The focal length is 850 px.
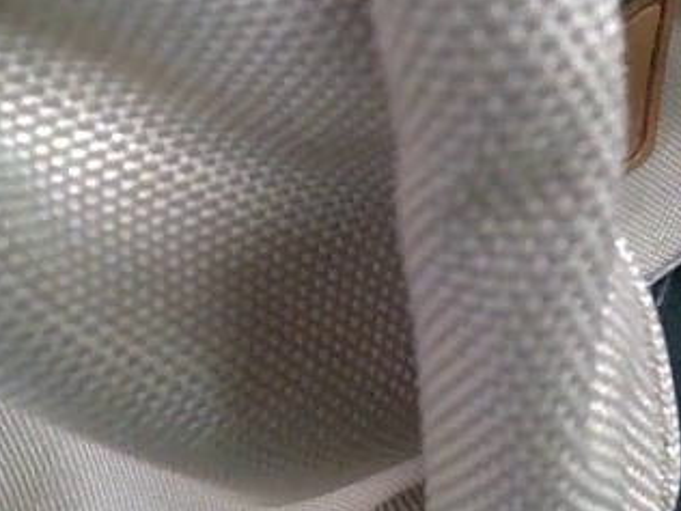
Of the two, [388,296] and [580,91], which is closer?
[580,91]

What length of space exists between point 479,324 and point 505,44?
19 millimetres

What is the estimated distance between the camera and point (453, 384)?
0.061 meters

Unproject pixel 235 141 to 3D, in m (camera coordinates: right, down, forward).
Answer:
(-0.008, -0.009, 0.070)

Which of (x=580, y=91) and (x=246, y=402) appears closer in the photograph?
(x=580, y=91)

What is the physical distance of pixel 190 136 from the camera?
0.069m

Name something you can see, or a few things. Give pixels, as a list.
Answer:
- brown label (647, 76)

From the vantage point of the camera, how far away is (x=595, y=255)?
0.058m

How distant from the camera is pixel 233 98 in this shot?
0.219 ft

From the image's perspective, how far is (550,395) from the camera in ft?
0.194

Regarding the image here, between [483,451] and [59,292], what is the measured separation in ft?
0.112

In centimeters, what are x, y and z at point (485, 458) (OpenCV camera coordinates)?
(1.1, 1.5, 6.1)

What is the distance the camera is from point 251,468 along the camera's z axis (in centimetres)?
7.8

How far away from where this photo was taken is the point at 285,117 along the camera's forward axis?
68mm

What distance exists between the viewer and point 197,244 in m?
0.071
